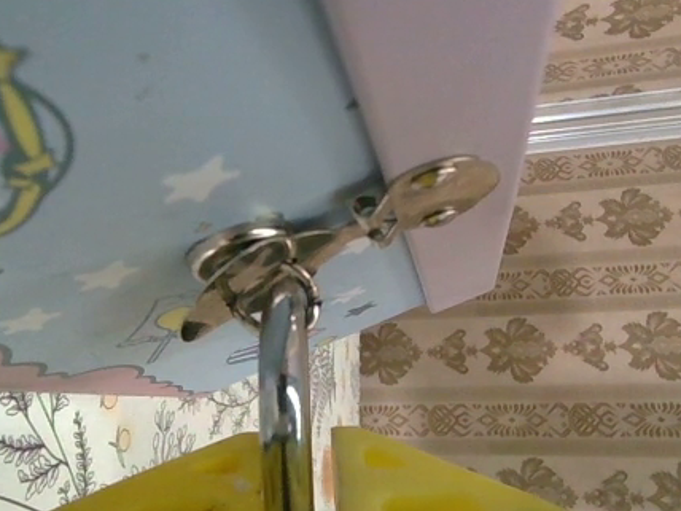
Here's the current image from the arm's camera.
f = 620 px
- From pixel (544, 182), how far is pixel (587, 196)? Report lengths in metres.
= 0.048
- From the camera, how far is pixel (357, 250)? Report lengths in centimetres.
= 8.2
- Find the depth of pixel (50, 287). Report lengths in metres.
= 0.063
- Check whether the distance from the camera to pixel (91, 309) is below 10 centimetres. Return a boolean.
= true
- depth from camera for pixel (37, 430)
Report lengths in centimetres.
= 15.2
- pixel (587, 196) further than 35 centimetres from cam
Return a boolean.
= true
